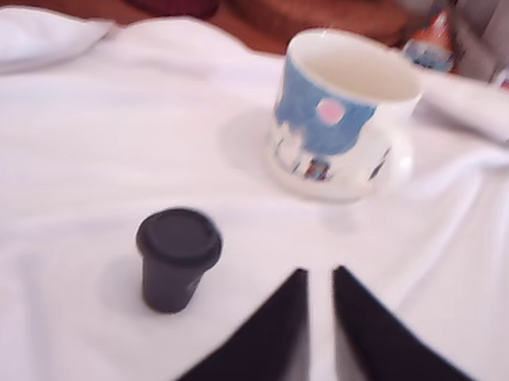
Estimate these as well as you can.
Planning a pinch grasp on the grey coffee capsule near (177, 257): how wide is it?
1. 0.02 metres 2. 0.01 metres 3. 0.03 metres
3.
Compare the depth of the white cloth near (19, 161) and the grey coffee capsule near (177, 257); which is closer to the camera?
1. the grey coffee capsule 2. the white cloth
1.
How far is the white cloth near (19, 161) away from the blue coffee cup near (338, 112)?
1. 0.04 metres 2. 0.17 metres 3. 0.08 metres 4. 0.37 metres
2.
